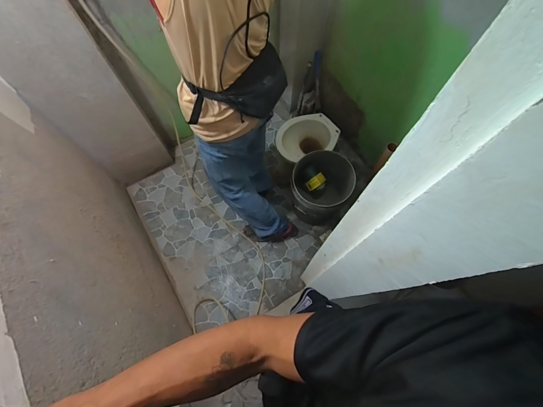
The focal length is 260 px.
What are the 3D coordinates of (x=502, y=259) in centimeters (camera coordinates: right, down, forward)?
(20.1, 4.9, 22.6)

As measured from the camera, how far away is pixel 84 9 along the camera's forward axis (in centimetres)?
87.1

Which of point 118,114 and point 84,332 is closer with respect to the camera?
point 84,332

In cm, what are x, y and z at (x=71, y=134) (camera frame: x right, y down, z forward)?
(-86.3, -29.7, 111.7)

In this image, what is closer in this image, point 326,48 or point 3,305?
point 3,305

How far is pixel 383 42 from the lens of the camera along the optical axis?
1156 mm

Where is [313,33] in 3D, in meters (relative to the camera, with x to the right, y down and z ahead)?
(0.227, -0.922, 1.403)

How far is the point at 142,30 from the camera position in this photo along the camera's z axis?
1.061m

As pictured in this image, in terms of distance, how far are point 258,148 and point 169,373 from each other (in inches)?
42.00

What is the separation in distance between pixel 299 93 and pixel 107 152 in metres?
1.101

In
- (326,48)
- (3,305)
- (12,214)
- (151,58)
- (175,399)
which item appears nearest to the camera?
(175,399)

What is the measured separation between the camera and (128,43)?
1078 mm

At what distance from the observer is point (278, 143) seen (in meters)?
1.424

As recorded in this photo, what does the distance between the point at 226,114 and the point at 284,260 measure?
3.042 ft

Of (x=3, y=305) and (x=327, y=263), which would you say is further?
(x=327, y=263)

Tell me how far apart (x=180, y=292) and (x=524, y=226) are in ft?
4.700

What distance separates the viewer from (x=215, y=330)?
34.7 cm

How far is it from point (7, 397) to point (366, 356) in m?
0.529

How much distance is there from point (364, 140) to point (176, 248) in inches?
50.48

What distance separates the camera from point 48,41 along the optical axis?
0.861 metres

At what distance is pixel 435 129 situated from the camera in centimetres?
24.1

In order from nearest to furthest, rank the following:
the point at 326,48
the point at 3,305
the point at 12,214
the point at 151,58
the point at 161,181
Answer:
1. the point at 3,305
2. the point at 12,214
3. the point at 151,58
4. the point at 326,48
5. the point at 161,181

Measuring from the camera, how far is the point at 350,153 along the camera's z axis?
68.92 inches
